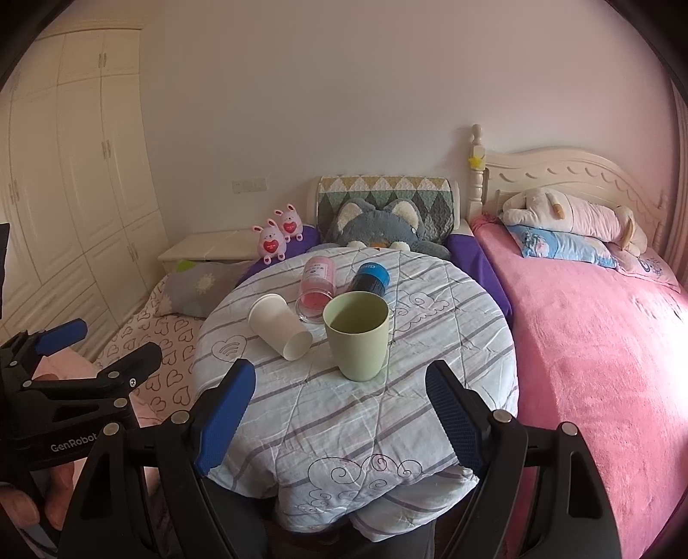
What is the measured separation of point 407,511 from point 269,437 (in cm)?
21.5

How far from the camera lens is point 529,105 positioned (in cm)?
82.5

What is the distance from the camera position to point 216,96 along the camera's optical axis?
117.5 centimetres

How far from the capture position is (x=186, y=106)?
1.226 meters

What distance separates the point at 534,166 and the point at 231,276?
1636 mm

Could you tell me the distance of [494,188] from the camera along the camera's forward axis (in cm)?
112.1

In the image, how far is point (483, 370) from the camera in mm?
322

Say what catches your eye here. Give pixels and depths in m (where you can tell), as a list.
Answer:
- pink clear cup (316, 283)
- striped cloth (344, 413): 0.297 m
- pink bed (602, 344)
- pale green cup (357, 333)
- blue can (369, 277): 0.448 m
- white paper cup (280, 325): 0.368 m

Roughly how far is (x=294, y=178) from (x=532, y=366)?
144.2 cm

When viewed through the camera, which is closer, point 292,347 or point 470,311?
point 292,347

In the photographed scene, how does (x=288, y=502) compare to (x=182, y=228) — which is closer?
(x=288, y=502)

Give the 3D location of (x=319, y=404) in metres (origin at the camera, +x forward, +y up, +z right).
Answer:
(0.311, -0.137, -0.025)

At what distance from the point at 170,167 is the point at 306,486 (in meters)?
2.108

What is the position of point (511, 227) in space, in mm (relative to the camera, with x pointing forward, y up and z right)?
(1016, 314, 800)

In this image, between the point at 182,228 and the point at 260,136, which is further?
the point at 182,228

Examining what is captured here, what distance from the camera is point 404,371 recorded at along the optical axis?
1.122ft

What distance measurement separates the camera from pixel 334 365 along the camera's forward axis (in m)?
0.365

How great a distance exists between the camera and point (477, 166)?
3.475ft
